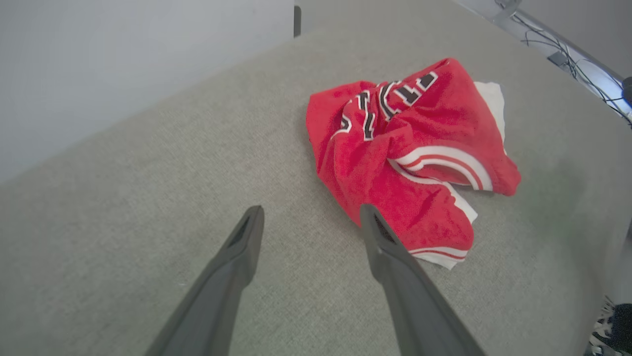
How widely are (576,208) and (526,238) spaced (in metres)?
0.108

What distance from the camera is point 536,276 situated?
0.749 ft

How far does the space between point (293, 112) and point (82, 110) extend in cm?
31.6

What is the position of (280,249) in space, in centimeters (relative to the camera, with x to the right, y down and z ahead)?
(-2.9, 6.6, 20.3)

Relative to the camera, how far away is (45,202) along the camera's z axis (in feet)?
0.698

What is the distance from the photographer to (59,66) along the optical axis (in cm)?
28.5

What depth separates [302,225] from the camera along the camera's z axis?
0.704 feet

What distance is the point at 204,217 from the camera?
21.2 centimetres

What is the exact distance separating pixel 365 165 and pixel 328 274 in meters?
0.094

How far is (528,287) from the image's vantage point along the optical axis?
22.2 cm

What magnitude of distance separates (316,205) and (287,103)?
0.137m

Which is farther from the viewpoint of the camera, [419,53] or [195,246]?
[419,53]

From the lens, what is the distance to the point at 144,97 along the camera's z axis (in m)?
0.393

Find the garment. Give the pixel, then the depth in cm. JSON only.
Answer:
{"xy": [394, 149], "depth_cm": 18.6}

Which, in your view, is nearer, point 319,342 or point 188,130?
point 319,342

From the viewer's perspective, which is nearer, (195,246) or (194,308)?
(194,308)

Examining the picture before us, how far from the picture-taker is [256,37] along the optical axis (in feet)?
1.561

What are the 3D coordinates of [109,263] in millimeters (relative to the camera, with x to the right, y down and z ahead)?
(-166, 75, 188)
